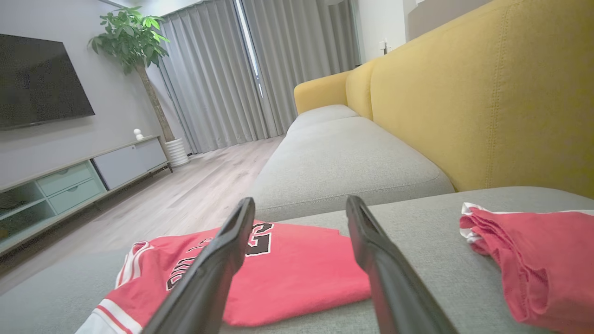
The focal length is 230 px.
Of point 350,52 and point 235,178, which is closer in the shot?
point 235,178

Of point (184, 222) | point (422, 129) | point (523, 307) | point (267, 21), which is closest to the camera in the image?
point (523, 307)

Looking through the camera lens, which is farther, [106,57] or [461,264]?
[106,57]

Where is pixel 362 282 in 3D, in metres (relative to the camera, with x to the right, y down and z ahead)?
(0.063, 0.095, 0.223)

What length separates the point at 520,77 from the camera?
1.259 ft

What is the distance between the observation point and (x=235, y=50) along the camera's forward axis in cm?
325.5

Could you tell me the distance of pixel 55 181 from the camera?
1.652 m

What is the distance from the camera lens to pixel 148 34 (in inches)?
104.63

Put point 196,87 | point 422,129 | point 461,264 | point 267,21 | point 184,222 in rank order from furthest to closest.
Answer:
1. point 196,87
2. point 267,21
3. point 184,222
4. point 422,129
5. point 461,264

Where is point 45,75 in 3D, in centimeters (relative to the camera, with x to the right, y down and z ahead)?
(-218.7, -96.2, 185.9)

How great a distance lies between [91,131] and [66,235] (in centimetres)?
115.7

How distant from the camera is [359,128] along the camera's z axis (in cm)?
105.2

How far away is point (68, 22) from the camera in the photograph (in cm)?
218.2

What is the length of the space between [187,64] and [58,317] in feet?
12.771

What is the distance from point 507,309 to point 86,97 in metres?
3.208

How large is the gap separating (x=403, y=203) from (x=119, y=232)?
1811mm

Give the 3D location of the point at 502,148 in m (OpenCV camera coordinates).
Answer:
(0.408, -0.075, 0.442)

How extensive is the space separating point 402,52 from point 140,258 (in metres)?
1.056

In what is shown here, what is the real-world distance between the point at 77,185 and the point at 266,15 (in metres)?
2.962

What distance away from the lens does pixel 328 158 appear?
0.720 meters

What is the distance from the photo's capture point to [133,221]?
1.642m

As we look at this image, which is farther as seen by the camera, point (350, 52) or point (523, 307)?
point (350, 52)

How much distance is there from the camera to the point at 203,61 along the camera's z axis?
3.348 meters
